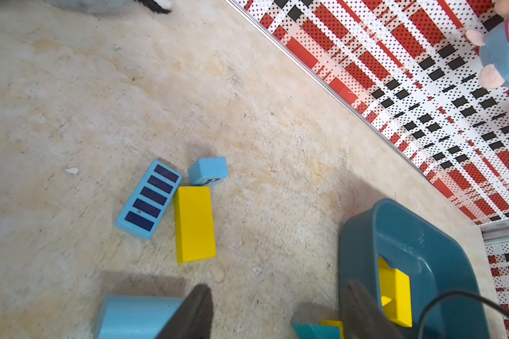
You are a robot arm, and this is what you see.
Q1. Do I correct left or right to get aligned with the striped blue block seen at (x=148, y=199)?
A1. left

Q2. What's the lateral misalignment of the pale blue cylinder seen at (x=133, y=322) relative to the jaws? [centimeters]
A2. 9.3 to the left

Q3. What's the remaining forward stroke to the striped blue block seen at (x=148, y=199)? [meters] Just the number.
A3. 0.116

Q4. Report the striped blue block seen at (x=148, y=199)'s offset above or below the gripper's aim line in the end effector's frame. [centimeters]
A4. 5.0 down

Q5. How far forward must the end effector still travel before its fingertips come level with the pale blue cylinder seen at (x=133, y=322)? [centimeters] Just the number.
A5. 4.4

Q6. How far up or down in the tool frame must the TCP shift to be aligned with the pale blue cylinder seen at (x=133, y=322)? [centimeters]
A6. 8.7 down

